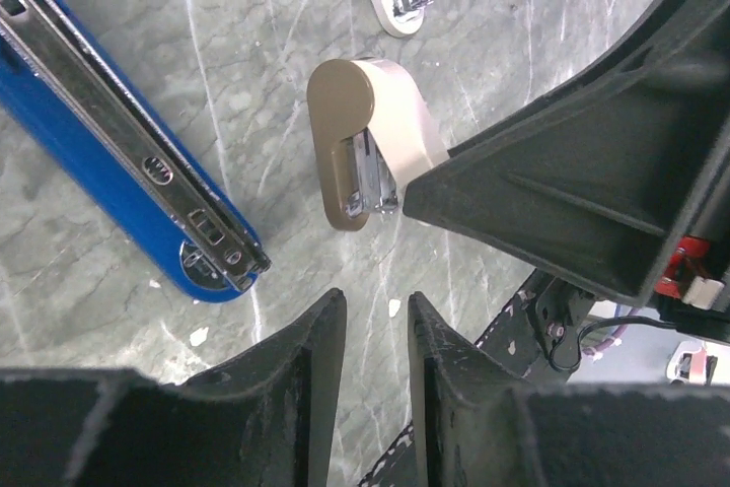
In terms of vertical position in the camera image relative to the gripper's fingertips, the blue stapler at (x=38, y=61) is further up.
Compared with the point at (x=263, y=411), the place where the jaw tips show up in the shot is higher.
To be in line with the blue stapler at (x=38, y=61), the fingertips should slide 8.9 centimeters left.
